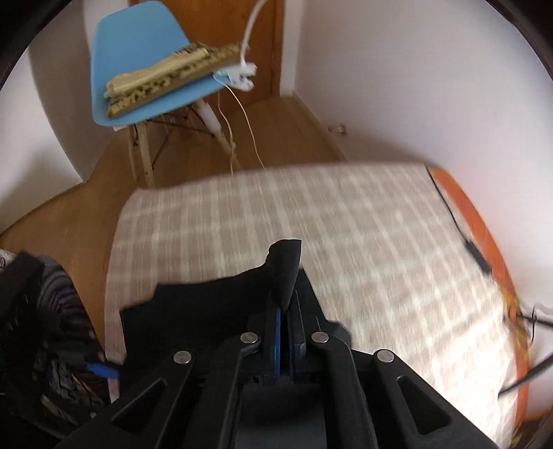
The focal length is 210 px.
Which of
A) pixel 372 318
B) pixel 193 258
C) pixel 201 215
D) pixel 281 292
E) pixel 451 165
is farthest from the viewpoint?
pixel 451 165

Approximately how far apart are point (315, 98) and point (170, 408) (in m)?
1.192

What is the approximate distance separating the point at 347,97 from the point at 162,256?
83.0 centimetres

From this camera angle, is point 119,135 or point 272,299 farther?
point 119,135

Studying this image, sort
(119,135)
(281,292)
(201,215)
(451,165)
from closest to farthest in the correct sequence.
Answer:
(281,292) < (201,215) < (451,165) < (119,135)

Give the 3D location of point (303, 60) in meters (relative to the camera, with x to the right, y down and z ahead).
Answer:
(0.141, -0.982, 0.862)

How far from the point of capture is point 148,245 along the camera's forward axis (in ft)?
0.728

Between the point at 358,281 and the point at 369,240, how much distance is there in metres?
0.055

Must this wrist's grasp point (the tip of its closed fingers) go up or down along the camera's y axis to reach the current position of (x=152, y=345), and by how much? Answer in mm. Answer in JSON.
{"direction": "down", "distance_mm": 62}

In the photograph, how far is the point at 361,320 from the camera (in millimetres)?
184

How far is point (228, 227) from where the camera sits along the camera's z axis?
0.774 ft

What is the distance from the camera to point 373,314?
186 mm

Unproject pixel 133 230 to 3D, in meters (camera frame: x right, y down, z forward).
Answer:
(-0.189, -0.012, 0.233)

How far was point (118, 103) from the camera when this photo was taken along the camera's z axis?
28.9 cm

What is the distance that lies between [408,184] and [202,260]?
0.314 m

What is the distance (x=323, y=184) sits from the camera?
0.273 m

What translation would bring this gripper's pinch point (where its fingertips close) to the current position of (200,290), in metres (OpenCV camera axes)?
(-0.075, 0.013, 0.063)

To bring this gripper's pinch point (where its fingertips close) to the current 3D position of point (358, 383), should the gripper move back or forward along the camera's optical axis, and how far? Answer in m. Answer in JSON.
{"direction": "back", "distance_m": 0.077}

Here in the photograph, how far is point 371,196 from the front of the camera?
0.871ft

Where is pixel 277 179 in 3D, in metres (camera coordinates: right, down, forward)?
(-0.001, -0.080, 0.276)

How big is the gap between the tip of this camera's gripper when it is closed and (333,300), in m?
0.086

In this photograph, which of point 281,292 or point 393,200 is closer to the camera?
point 281,292

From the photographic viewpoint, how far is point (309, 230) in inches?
9.28

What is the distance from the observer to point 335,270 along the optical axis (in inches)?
8.30

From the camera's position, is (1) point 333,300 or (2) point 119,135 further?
(2) point 119,135

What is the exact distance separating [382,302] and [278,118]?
1085 millimetres

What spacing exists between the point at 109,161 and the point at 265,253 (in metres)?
1.322
